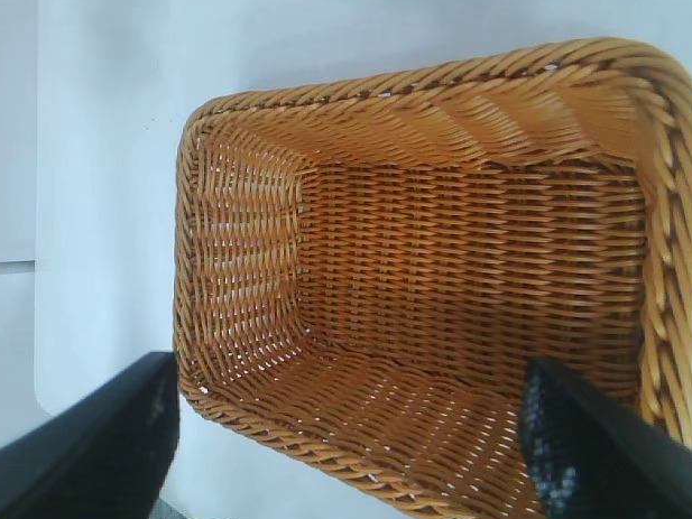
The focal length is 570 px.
Of the spot at pixel (393, 433) and the spot at pixel (341, 337), the shallower in depth is the spot at pixel (393, 433).
From the camera's viewpoint, the farther of the spot at pixel (414, 154) and the spot at pixel (669, 392) is the spot at pixel (414, 154).
The spot at pixel (323, 42) lies at roughly 36.6cm from the camera.
From where the picture was taken, the spot at pixel (583, 192) is about 26.2cm away.
The estimated depth of the spot at pixel (630, 242) from the camera is 25.1cm.
